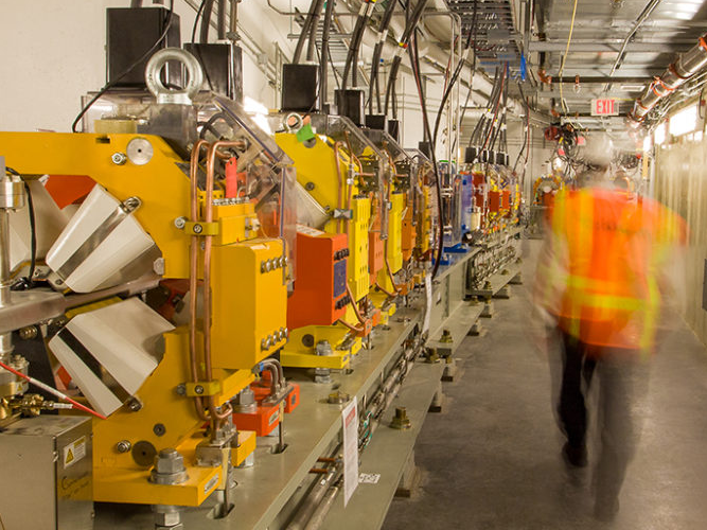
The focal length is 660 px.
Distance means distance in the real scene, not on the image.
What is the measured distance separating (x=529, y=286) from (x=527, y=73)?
338cm

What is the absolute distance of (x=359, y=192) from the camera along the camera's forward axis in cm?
243

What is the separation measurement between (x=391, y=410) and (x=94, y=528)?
1988mm

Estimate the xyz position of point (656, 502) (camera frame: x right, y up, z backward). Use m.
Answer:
(1.54, -1.21, -3.33)

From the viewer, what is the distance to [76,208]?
128 centimetres

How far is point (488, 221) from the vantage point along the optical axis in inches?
271

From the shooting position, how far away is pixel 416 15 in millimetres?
3607

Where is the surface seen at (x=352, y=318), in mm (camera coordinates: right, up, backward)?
(0, -183, -2317)

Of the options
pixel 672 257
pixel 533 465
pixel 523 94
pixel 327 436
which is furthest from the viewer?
pixel 523 94

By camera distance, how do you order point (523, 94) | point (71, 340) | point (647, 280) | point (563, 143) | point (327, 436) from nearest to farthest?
point (71, 340)
point (327, 436)
point (647, 280)
point (523, 94)
point (563, 143)

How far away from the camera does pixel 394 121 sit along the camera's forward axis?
356cm

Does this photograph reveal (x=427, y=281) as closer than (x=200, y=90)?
No

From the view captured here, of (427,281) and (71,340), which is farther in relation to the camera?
(427,281)

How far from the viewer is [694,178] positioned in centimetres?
690

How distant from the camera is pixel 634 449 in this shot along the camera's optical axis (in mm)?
3908

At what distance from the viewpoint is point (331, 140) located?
2293mm

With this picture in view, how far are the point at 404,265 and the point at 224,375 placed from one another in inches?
76.5

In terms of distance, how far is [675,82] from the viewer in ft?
21.7

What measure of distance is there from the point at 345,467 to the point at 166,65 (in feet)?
3.76

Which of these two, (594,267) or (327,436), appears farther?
(594,267)

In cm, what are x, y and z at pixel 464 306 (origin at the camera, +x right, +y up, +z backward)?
(102, -38, -602)

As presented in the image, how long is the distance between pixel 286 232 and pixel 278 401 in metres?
0.40

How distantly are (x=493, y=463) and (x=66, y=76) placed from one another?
2926 mm
